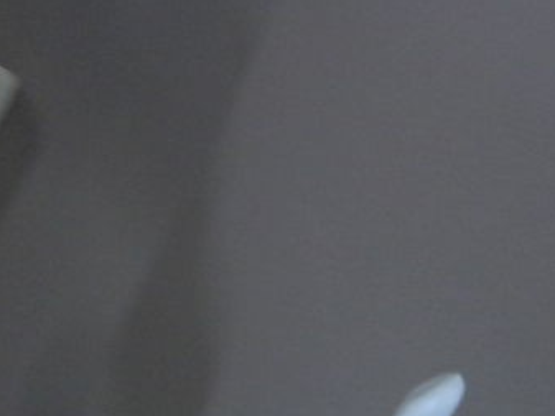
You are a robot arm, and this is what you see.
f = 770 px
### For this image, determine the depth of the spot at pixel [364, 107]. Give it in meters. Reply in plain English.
The spot at pixel [364, 107] appears at a camera distance of 0.232 meters.

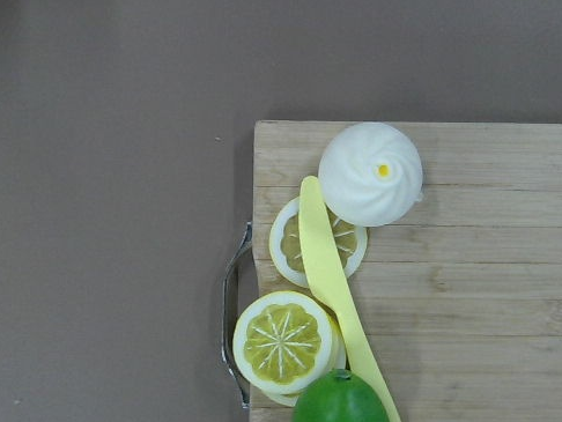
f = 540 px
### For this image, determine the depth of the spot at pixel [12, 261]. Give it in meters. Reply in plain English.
The spot at pixel [12, 261] appears at a camera distance of 0.333 meters.

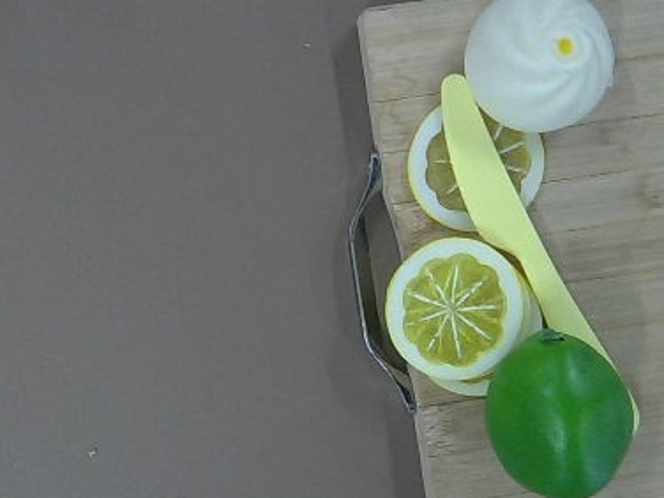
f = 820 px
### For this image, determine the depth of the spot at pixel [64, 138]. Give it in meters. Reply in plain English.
The spot at pixel [64, 138] appears at a camera distance of 0.357 meters.

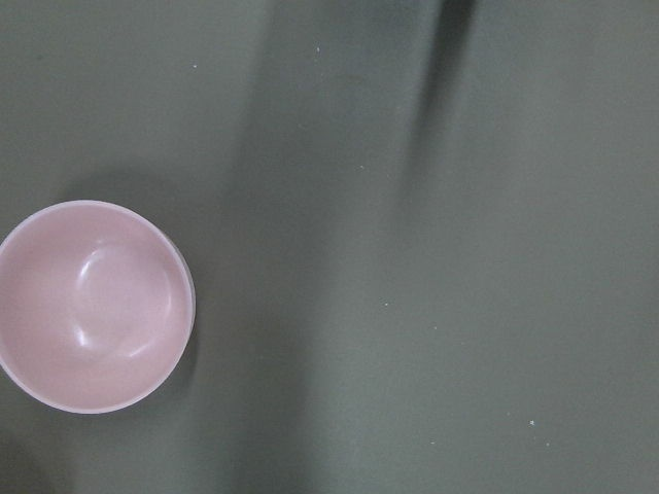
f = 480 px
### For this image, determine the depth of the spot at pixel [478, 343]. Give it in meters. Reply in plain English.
The spot at pixel [478, 343] appears at a camera distance of 0.347 meters.

